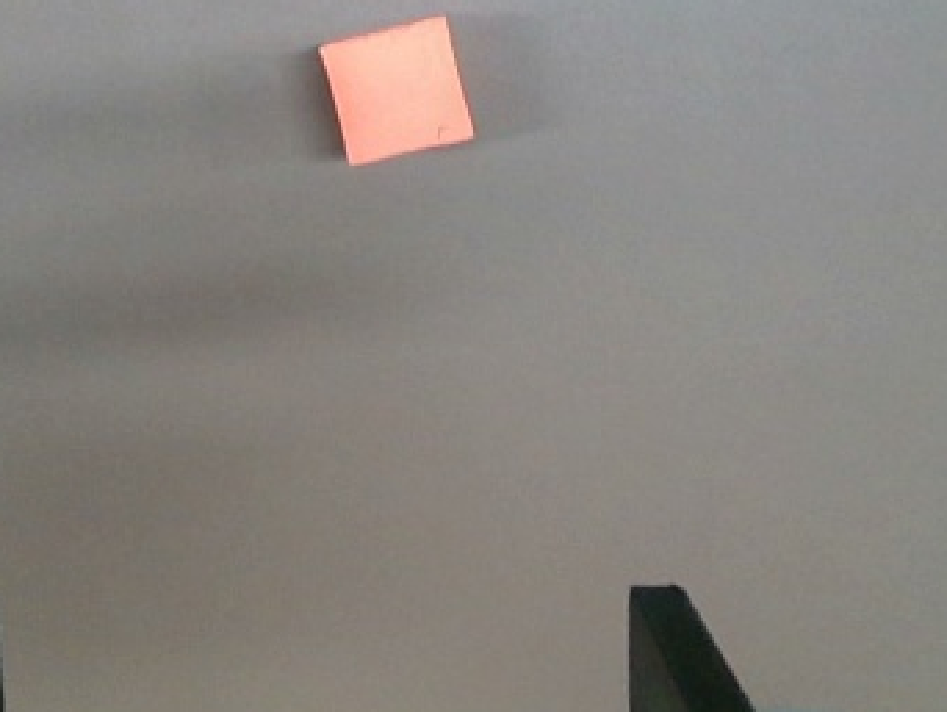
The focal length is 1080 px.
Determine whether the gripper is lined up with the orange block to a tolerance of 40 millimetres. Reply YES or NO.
NO
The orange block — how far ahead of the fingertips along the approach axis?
366 millimetres
